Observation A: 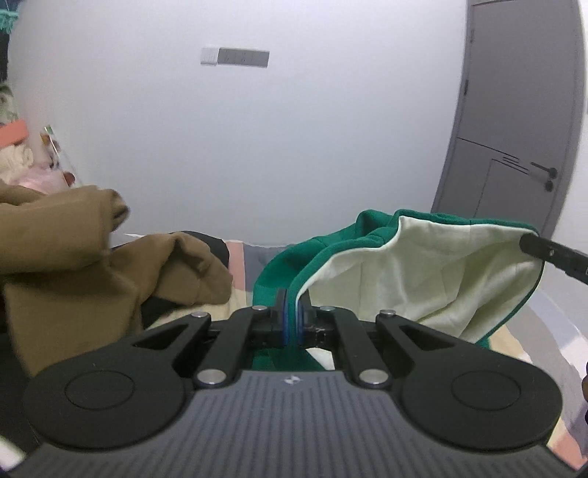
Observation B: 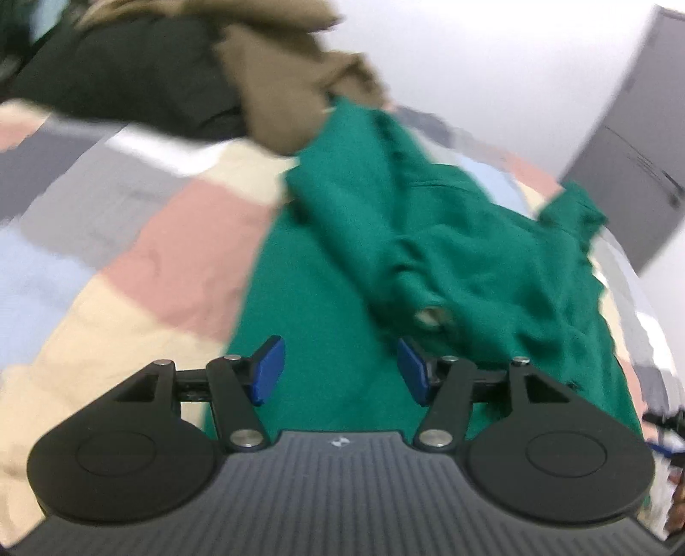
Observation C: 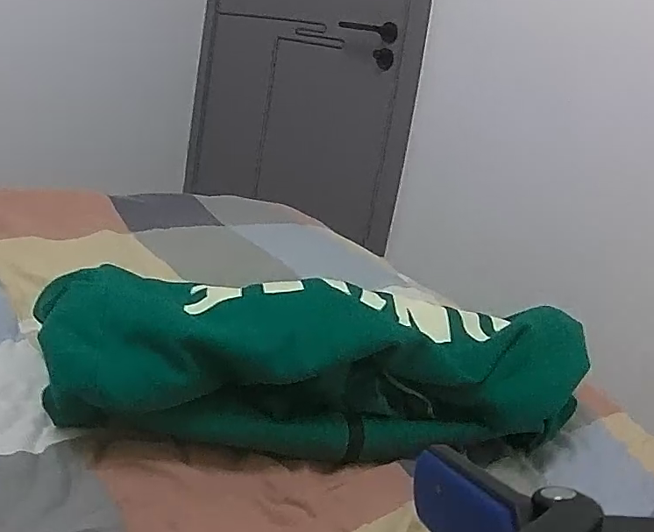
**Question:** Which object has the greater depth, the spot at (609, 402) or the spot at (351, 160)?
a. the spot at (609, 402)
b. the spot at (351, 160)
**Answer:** b.

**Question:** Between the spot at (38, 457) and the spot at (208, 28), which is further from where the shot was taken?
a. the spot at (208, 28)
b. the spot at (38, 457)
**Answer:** a.

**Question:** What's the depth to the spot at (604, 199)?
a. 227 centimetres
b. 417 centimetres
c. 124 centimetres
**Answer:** c.

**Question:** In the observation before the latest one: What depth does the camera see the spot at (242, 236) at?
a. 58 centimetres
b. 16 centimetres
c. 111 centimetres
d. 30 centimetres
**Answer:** d.

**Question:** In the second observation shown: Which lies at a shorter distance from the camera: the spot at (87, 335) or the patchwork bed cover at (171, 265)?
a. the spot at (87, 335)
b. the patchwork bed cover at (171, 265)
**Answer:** a.

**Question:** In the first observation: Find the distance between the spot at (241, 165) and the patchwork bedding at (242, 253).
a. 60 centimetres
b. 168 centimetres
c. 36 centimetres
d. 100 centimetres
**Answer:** d.

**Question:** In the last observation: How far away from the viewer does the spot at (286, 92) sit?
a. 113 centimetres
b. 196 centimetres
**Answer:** b.

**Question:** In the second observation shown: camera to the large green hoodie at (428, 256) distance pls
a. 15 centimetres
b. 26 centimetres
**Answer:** b.

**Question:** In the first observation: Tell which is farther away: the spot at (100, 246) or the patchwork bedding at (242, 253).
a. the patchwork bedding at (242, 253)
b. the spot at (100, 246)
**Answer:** a.

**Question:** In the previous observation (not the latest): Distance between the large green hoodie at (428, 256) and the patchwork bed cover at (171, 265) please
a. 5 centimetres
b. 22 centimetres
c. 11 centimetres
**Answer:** b.

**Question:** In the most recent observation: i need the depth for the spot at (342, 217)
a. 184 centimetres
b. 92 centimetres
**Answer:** a.

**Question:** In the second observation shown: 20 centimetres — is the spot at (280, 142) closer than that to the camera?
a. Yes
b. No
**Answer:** b.

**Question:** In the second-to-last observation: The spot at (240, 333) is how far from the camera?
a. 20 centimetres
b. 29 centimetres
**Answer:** a.

